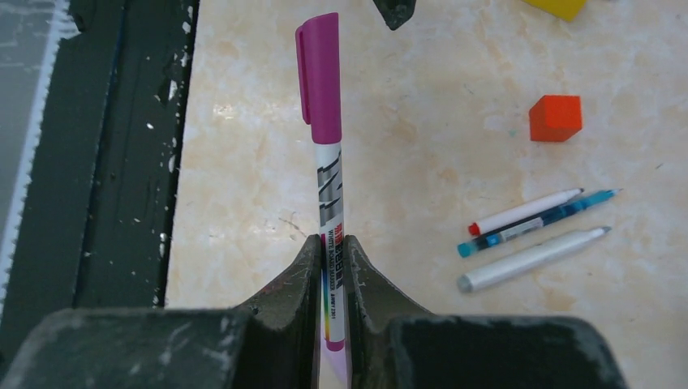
the spot at pixel (440, 185) distance from viewpoint ... 10.2 in
the spot at pixel (599, 187) camera range ... 9.9 in
sensor-to-spot at pixel (462, 39) distance ... 11.2 in
the spot at pixel (595, 110) depth from viewpoint ... 10.4 in
